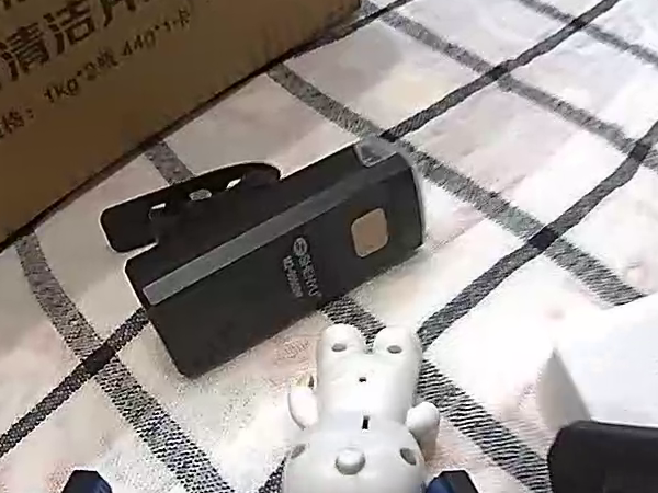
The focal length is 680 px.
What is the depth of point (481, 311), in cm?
15.6
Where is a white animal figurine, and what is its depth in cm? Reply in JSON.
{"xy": [355, 471], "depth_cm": 10.9}
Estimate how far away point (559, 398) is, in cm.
12.8
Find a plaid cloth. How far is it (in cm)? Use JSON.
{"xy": [642, 61], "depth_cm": 20.2}
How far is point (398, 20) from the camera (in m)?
0.233
